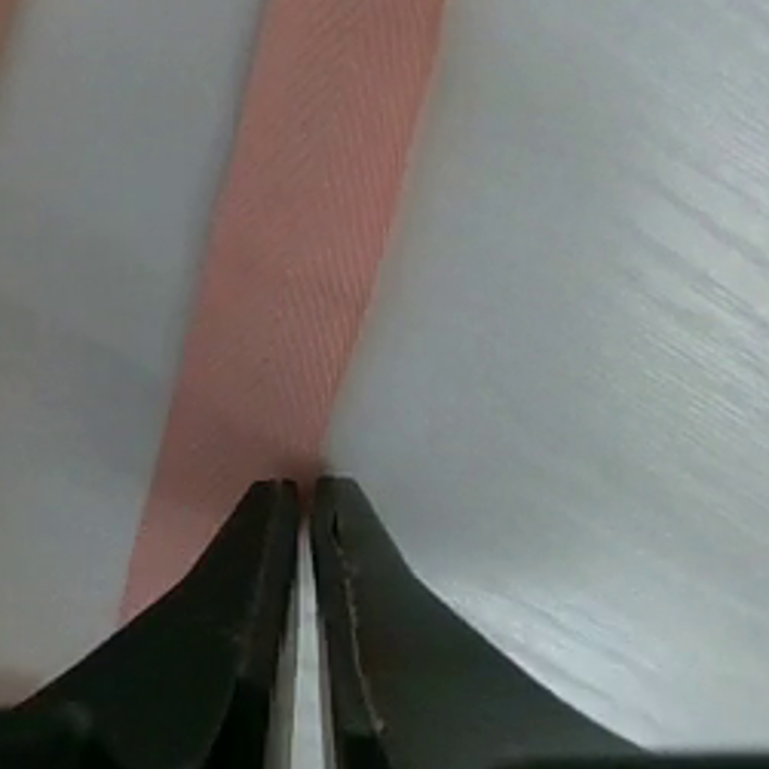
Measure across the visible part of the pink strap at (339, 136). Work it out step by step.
True size ~ 1.9 cm
Endpoints: (240, 119), (409, 149)
Apparent size = sqrt((409 - 240)**2 + (149 - 119)**2) = 172 px
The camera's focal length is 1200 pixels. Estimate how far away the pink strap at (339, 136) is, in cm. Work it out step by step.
Depth = focal length * true size / apparent size = 1200 * 1.9 / 172 = 13.3 cm
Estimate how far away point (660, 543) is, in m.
0.142
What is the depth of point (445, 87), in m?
0.129
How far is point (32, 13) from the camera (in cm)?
13.3
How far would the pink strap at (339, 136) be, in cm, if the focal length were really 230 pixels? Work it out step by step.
Depth = focal length * true size / apparent size = 230 * 1.9 / 172 = 2.5 cm
